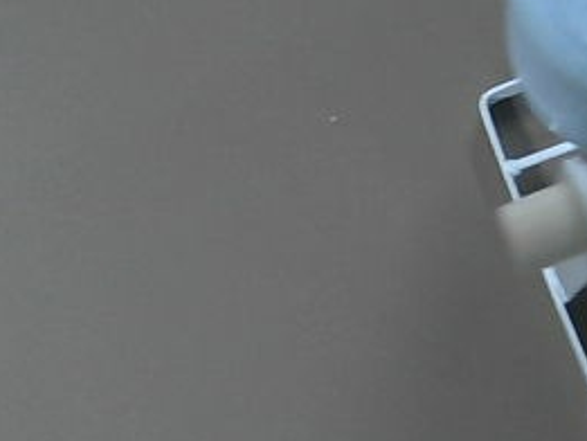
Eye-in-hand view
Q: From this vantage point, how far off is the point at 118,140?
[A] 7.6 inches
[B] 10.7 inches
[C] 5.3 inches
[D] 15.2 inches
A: [D] 15.2 inches
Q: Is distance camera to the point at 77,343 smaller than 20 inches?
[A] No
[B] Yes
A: [B] Yes
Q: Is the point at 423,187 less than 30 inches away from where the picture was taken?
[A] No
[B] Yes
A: [B] Yes
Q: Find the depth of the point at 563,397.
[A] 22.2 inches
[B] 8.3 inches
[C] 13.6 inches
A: [C] 13.6 inches
